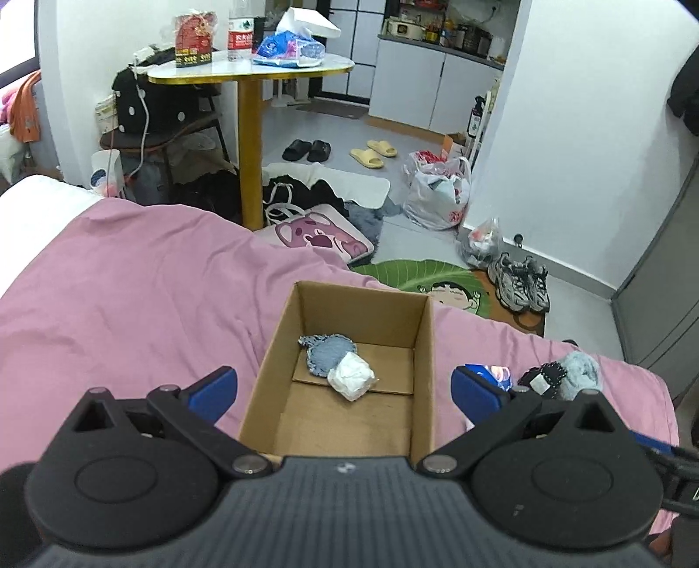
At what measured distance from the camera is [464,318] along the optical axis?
458 mm

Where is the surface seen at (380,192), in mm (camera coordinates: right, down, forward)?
(180, -490, 1544)

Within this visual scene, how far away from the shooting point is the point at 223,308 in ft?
1.39

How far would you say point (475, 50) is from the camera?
175.8cm

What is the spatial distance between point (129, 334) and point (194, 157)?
4.008ft

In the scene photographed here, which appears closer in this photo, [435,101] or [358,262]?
[358,262]

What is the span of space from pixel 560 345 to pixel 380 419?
1.100 feet

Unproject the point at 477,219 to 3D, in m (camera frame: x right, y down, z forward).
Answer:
(0.575, -0.312, 1.300)

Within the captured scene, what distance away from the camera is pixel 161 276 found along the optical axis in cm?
44.4

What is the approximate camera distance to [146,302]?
1.349 feet

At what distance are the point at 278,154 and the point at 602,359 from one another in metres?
1.84

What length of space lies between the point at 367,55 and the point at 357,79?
0.836ft

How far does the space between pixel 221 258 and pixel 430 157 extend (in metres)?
1.46

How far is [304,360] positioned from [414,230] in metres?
1.11

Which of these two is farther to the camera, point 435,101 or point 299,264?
point 435,101

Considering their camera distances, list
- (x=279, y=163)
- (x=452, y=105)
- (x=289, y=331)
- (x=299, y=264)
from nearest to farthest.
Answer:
(x=289, y=331), (x=299, y=264), (x=279, y=163), (x=452, y=105)

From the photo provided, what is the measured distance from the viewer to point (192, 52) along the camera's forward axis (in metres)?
0.56

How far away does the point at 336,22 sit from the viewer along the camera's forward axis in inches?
82.84

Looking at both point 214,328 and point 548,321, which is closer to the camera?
point 214,328

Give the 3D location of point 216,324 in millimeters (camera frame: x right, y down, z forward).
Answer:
(-170, 43, 407)

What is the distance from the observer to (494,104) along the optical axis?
109.4cm

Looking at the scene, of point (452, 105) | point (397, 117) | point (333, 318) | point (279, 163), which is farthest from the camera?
point (397, 117)

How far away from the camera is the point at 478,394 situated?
0.357 ft
